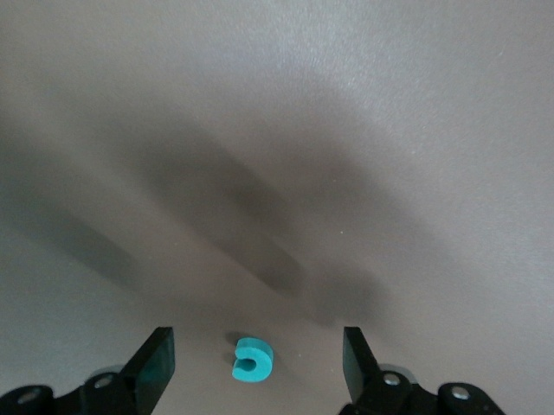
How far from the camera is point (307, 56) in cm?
13.7

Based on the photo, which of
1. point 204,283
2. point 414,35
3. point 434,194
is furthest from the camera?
point 204,283

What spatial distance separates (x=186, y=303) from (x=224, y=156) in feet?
0.27

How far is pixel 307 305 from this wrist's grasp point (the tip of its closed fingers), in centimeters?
3.1

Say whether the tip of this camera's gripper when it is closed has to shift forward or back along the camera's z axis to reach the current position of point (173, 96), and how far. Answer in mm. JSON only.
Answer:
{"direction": "back", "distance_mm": 20}

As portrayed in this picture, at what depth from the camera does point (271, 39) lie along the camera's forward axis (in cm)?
13.5

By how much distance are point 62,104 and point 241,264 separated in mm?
109

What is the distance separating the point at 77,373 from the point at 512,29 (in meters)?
0.28

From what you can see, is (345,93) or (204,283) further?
(204,283)

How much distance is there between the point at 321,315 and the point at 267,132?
0.10 meters

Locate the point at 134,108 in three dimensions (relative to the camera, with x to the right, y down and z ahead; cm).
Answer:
(-6.4, -4.5, 14.7)

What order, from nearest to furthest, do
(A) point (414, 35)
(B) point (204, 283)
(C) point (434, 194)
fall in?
(A) point (414, 35) < (C) point (434, 194) < (B) point (204, 283)

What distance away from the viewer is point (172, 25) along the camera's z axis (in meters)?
0.14

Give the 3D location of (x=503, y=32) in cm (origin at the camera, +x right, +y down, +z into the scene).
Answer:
(8.8, -7.1, 13.1)

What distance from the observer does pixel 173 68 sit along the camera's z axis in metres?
0.14

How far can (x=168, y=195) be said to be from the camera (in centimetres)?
15.9

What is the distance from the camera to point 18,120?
150mm

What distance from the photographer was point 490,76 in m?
0.14

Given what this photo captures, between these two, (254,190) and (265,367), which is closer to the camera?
(254,190)

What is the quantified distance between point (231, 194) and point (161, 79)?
0.06 m

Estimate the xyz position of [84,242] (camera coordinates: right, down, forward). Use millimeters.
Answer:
(-99, 16, 169)

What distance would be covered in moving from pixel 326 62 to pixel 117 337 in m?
0.18

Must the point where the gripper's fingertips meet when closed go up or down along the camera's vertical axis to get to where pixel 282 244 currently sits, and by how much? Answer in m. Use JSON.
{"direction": "up", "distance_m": 0.046}

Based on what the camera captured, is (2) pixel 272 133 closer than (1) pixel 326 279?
Yes

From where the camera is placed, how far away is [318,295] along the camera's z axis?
17.4cm

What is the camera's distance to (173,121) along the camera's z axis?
0.15 meters

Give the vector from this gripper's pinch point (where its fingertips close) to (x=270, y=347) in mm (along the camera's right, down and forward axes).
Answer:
(5, 14, 22)
